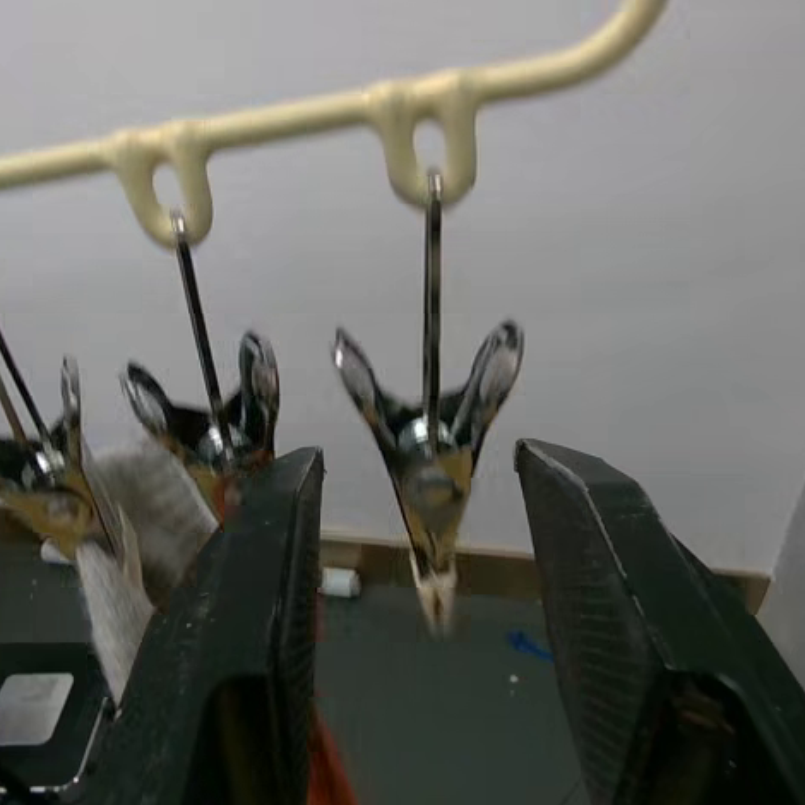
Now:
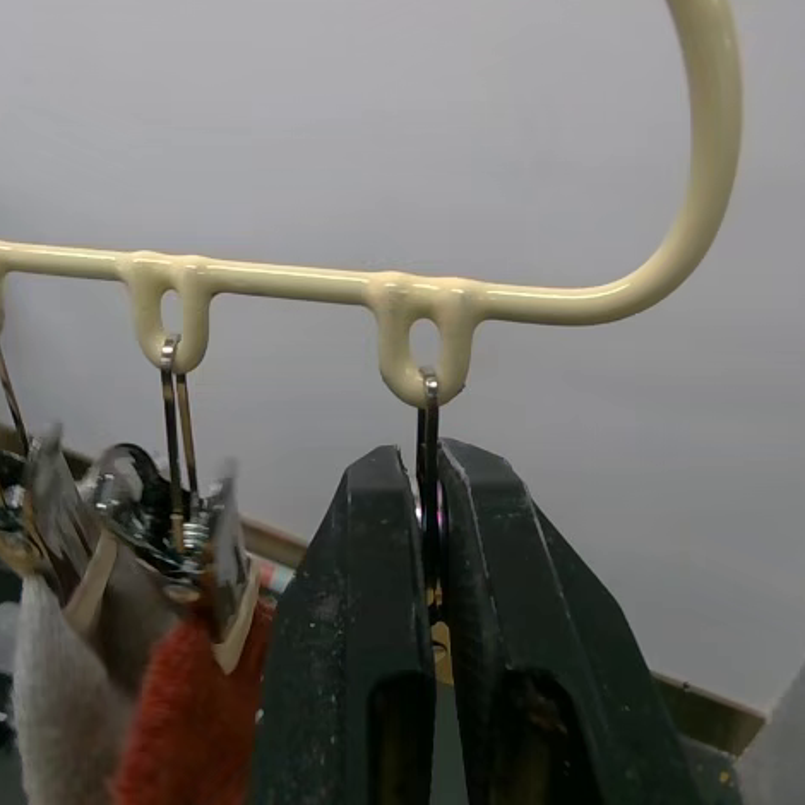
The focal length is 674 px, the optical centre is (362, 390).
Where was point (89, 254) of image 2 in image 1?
moved
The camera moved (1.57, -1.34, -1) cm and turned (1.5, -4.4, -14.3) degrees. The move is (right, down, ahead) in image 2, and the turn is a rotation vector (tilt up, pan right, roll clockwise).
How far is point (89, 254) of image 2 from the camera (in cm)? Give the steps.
Match in image 1: it moved, so can't triangulate
Depth by eye ≈ 12.8 cm
